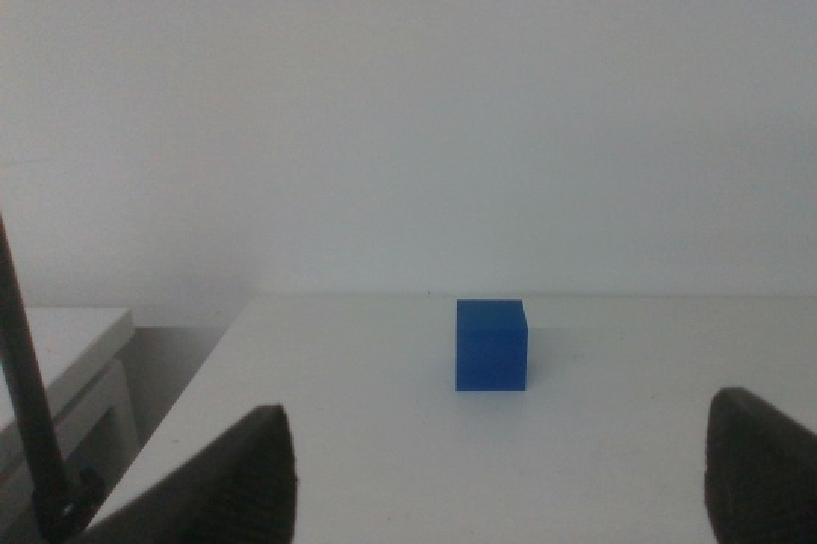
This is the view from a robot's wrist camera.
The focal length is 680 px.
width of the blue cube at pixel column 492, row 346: 50 millimetres
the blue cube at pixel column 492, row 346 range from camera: 478 millimetres
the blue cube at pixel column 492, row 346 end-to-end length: 70 millimetres
